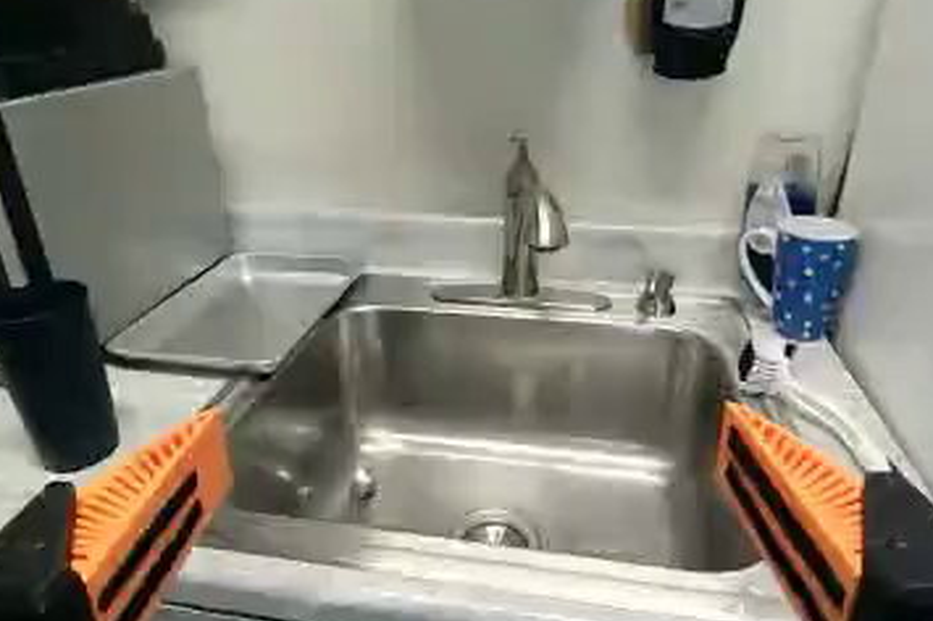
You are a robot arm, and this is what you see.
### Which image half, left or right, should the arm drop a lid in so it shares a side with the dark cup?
left

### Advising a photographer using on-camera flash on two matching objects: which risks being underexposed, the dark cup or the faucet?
the faucet

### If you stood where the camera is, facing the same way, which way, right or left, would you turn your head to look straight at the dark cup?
left

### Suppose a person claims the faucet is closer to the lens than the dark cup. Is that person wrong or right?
wrong

